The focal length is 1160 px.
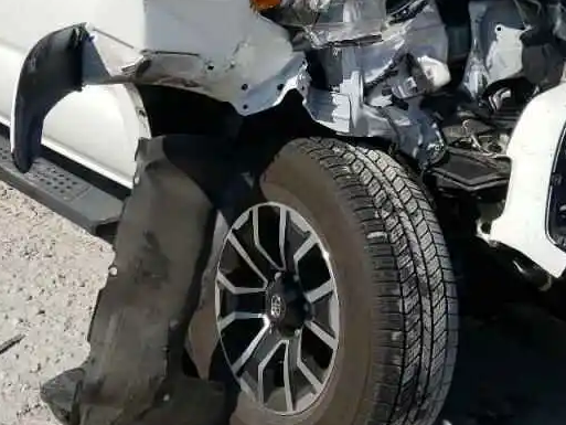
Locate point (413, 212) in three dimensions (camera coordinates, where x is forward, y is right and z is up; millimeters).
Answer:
(2978, 335, 0)

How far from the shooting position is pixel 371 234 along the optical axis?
9.59ft

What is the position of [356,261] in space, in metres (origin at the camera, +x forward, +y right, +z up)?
(2.93, 0.19, -0.12)

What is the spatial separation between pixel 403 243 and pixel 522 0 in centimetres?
87

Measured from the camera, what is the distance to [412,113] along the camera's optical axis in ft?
10.5

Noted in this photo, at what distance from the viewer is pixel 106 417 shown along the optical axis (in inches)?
130

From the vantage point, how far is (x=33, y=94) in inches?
118

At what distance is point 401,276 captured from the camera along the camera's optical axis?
290cm

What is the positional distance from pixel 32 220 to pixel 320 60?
2337 millimetres

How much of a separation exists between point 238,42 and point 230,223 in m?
0.60

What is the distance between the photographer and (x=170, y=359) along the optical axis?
332 cm

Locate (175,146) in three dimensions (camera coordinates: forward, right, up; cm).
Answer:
(336, -31, 19)

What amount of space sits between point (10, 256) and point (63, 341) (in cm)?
80

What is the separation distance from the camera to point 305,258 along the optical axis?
319cm

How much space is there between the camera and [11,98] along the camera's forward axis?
4.32m

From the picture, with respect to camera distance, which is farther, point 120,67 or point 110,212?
point 110,212

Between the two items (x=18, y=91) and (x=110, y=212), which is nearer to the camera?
(x=18, y=91)

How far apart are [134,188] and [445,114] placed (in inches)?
36.7

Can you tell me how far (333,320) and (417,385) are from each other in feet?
0.96

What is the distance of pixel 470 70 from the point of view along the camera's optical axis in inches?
129
